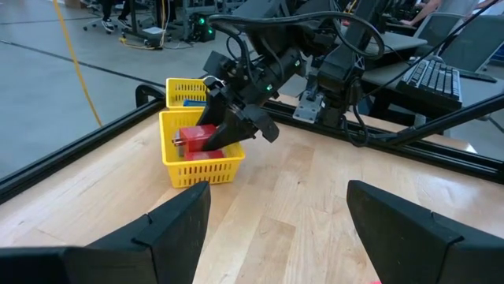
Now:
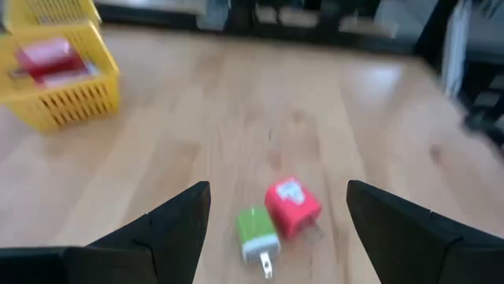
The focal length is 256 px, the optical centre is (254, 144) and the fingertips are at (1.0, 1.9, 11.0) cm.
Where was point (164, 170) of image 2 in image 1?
[267, 244]
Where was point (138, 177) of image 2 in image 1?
[246, 245]
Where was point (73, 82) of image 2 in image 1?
[211, 158]
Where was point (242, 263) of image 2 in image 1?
out of view
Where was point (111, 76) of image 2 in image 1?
[238, 159]
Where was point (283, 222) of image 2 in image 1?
out of view
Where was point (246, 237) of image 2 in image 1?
out of view
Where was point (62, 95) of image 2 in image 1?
[202, 166]
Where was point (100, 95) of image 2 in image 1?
[225, 170]
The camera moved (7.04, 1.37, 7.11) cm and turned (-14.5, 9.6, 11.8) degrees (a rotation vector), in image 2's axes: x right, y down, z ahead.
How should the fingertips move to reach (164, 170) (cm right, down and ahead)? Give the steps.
Match in image 1: (267, 244)
Lens distortion: small
With the camera's turn undone = (267, 244) rotated by (14.5, -9.6, -11.8) degrees = (237, 175)
Disparity in x = 237 - 164 = 73 px
Pixels from centre = 237 - 254 = -17 px
Depth = (focal length * move right - pixels from centre * move ahead) / disparity = (256 * 7.04 - (-17) * 7.11) / 73 = (1802.24 - (-120.87)) / 73 = 1923.11 / 73 = 26.3 cm
Right of the camera = (x - centre x) * depth / focal length = (164 - 254) * 26.3 / 256 = -9.2 cm
Down from the camera = (y - centre y) * depth / focal length = (170 - 144) * 26.3 / 256 = 2.7 cm
Offset = (right, down, depth) - fingertips = (-9.2, 2.7, 26.3) - (1.0, 1.9, 11.0) = (-10.2, 0.8, 15.3) cm
Is that point where the fingertips would close? no
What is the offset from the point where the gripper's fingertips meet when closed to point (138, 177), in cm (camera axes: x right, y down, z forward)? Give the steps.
Match in image 1: (246, 245)
Lens distortion: small
With the camera's turn undone = (246, 245) rotated by (14.5, -9.6, -11.8) degrees = (218, 180)
Disparity in x = 218 - 138 = 80 px
Pixels from centre = 218 - 254 = -36 px
Depth = (focal length * move right - pixels from centre * move ahead) / disparity = (256 * 7.04 - (-36) * 7.11) / 80 = (1802.24 - (-255.96)) / 80 = 2058.2 / 80 = 25.7 cm
Right of the camera = (x - centre x) * depth / focal length = (138 - 254) * 25.7 / 256 = -11.6 cm
Down from the camera = (y - centre y) * depth / focal length = (177 - 144) * 25.7 / 256 = 3.3 cm
Offset = (right, down, depth) - fingertips = (-11.6, 3.3, 25.7) - (1.0, 1.9, 11.0) = (-12.6, 1.4, 14.7) cm
Is that point where the fingertips would close? no
